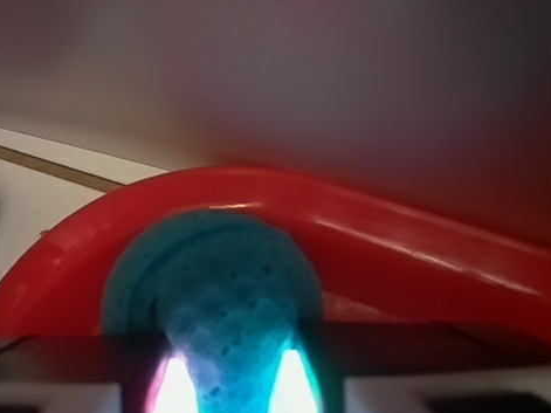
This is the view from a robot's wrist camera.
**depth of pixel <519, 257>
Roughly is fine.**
~3 inches

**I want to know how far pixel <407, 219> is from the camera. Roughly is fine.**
~3 inches

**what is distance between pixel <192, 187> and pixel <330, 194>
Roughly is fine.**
~1 inch

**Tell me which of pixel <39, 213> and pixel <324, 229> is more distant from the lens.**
Pixel <39, 213>

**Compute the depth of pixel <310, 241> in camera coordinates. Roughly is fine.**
~3 inches

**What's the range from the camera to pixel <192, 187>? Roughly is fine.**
~3 inches

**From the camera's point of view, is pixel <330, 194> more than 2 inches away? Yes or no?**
Yes

